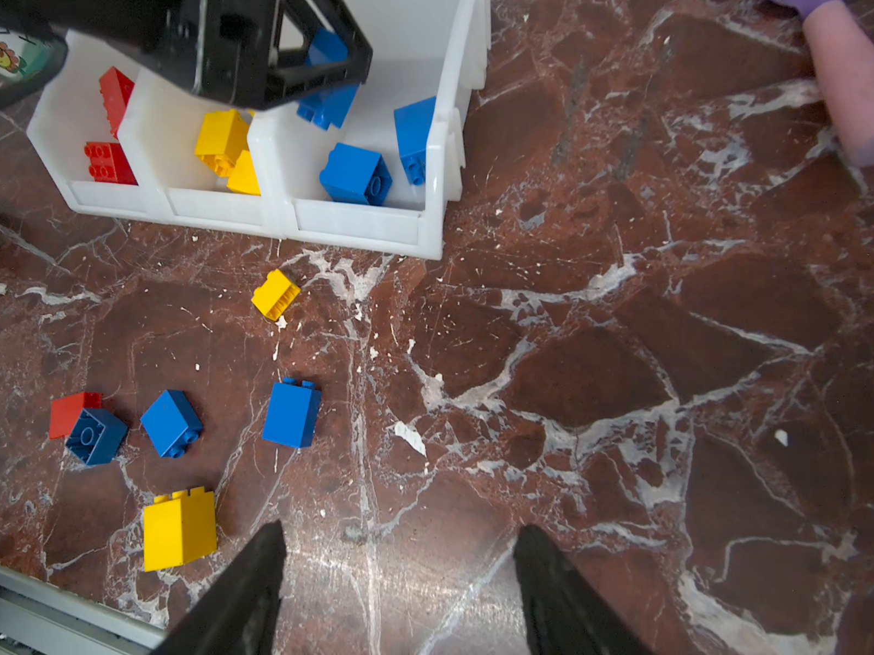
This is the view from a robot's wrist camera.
[request] Assess: is the small blue studded plastic brick near (100, 430) too wide for a finger spread of 0.02 metres?
[reply] yes
[request] Which vertical direction in the frame gets the yellow brick near (180, 537) over to the small blue studded plastic brick near (100, 430)?
[reply] up
[request] Horizontal centring check: should the yellow brick near (180, 537) move left or right, with the camera held still?
[reply] right
[request] left or right: which way must the small blue studded plastic brick near (100, 430) shift to be centred horizontally in the frame?
[reply] right
